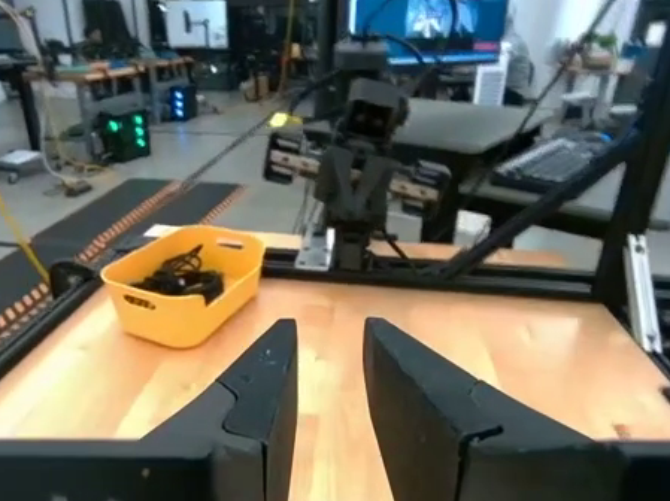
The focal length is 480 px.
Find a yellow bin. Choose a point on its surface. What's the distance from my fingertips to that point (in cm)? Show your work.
Where the fingertips would meet: pixel (327, 346), depth ≈ 11.0 cm
Yellow bin: pixel (170, 319), depth ≈ 54.5 cm
Forward = object depth - fingertip depth = 54.5 - 11.0 = 43.5 cm
Right of the fingertips ≈ -13.6 cm
Down from the fingertips ≈ 4.6 cm
Distance = √(forward² + right² + down²) = √(43.5² + (-13.6)² + 4.6²) = 45.8 cm
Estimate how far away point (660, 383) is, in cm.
51.0
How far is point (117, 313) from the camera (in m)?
0.580
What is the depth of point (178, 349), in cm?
56.8
